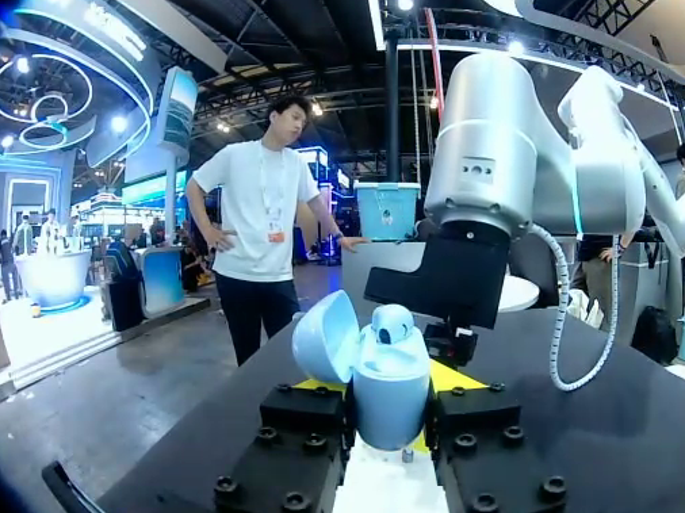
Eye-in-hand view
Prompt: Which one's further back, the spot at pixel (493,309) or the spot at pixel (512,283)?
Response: The spot at pixel (512,283)

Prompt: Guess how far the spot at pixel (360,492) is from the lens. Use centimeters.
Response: 17 centimeters

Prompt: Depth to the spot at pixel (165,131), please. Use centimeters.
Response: 245 centimeters

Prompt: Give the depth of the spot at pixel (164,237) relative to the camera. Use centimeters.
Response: 305 centimeters

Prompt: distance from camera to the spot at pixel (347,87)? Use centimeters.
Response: 519 centimeters

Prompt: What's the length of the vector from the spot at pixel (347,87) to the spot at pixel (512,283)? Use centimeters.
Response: 557 centimeters

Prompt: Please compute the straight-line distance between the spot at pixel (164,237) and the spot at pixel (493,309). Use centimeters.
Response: 371 centimeters

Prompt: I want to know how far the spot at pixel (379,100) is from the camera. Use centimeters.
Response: 550 centimeters

